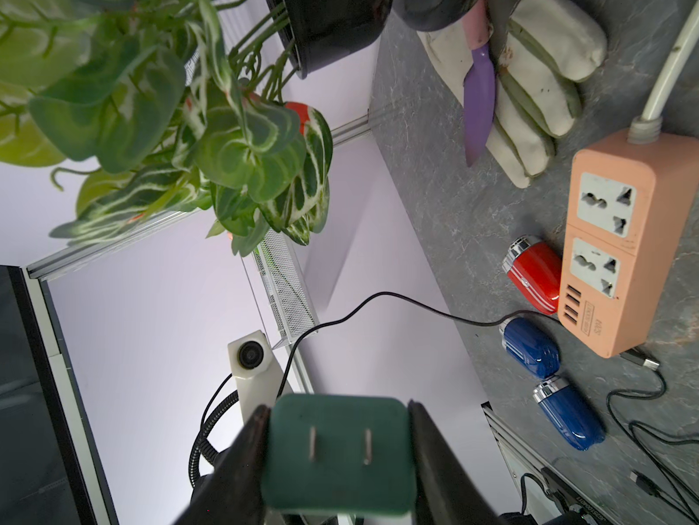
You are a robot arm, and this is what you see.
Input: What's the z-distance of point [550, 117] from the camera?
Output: approximately 22.7 centimeters
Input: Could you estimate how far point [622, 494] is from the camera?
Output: approximately 35.7 centimeters
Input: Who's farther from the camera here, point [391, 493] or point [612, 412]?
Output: point [612, 412]
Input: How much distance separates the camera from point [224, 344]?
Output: approximately 74.7 centimeters
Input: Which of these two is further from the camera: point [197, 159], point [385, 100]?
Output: point [385, 100]
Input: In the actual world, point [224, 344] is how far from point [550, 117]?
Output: approximately 76.3 centimeters
